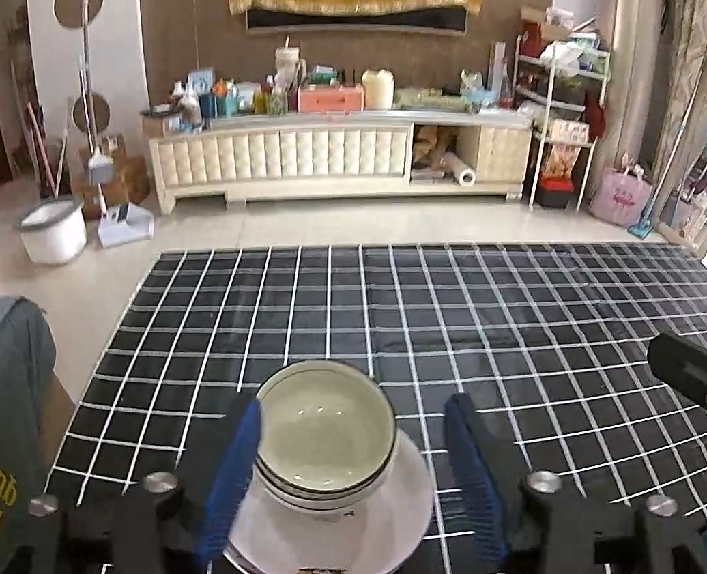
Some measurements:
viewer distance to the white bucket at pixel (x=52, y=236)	136.2 centimetres
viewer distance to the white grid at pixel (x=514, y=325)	55.2 centimetres
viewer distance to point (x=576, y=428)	40.5 centimetres
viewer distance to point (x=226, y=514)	8.2 centimetres
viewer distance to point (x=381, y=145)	173.2 centimetres
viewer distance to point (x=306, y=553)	28.5 centimetres
